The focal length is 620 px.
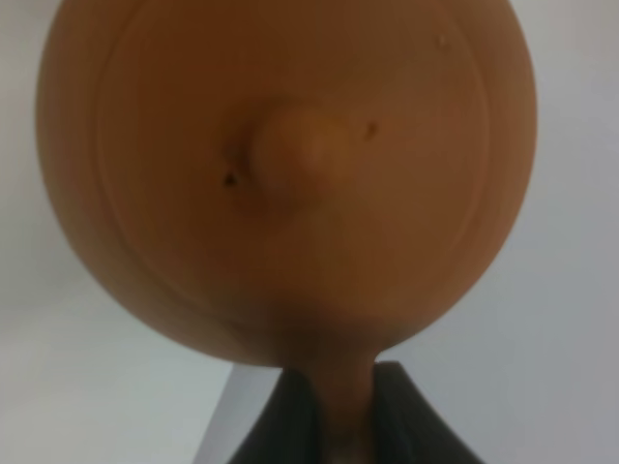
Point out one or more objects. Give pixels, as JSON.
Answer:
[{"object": "brown teapot", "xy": [284, 169]}]

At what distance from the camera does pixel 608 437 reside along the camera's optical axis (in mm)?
336

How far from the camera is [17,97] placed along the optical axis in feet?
0.49

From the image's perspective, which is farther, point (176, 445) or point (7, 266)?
point (176, 445)

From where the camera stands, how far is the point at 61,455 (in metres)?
0.23

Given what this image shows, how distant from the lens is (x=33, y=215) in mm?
168

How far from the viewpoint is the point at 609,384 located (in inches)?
12.95

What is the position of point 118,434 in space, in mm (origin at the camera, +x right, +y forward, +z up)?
(-76, 250, -81)

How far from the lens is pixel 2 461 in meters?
0.20

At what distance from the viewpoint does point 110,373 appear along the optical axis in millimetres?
228

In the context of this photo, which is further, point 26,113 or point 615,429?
point 615,429

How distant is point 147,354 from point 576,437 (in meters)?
0.23

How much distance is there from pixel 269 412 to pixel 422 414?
0.02 m

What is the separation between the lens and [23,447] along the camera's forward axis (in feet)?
0.68

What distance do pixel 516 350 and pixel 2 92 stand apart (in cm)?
26.4

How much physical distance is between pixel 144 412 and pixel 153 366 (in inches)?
0.96

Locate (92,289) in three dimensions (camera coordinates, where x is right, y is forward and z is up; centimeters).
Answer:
(-6.9, 20.1, -1.9)

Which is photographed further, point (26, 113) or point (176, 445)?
point (176, 445)
